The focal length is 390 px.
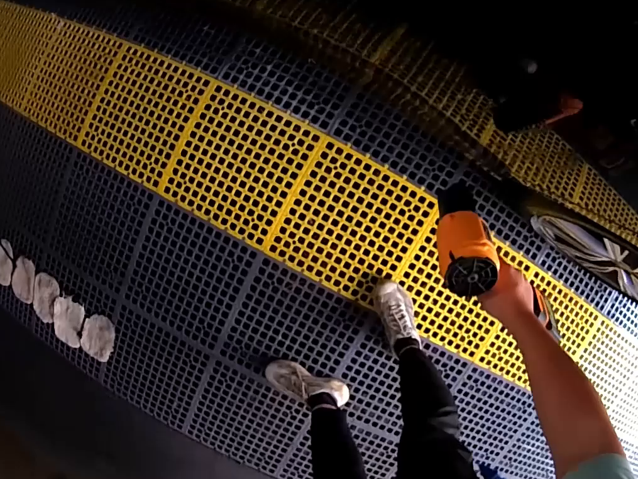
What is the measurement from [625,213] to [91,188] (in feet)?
5.029

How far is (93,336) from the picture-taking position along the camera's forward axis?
1.268 metres

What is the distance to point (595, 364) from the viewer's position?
4.112 ft

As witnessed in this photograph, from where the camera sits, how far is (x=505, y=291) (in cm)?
54.6

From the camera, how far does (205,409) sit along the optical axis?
131.0 centimetres

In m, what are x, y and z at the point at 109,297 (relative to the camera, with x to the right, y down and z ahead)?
(-0.782, 0.191, 1.263)

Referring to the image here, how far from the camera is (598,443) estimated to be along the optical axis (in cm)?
27.7

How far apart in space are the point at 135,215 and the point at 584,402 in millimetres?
1325

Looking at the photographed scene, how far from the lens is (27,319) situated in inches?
52.12

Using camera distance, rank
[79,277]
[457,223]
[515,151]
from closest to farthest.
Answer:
[457,223] → [515,151] → [79,277]

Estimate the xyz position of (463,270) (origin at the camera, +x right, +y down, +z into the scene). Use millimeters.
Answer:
(208, 43, 527)

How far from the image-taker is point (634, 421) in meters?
1.325

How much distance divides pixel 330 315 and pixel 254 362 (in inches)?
12.53

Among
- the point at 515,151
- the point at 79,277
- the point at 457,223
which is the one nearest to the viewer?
the point at 457,223

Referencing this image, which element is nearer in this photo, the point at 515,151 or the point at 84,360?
the point at 515,151

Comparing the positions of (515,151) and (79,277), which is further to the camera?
(79,277)

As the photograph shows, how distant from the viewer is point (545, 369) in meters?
0.407

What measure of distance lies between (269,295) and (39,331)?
1.077m

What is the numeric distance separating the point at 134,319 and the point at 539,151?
134.0 centimetres

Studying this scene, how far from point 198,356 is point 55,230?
0.753m

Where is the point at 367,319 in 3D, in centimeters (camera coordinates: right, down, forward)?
(15.5, 25.7, 121.8)

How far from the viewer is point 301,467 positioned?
1.332 meters
